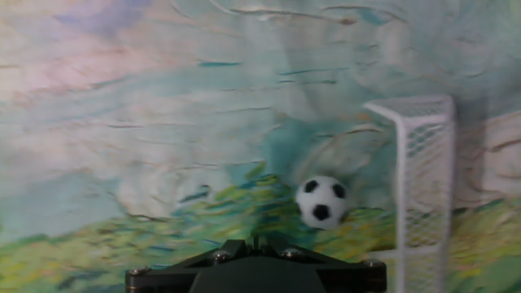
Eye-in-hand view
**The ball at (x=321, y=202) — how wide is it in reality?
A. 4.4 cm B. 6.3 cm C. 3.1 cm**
C. 3.1 cm

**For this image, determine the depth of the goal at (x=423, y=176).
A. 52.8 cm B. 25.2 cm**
B. 25.2 cm

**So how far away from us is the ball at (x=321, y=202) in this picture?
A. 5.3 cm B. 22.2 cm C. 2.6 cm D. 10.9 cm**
B. 22.2 cm

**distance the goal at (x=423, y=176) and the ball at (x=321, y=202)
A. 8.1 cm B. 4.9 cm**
A. 8.1 cm

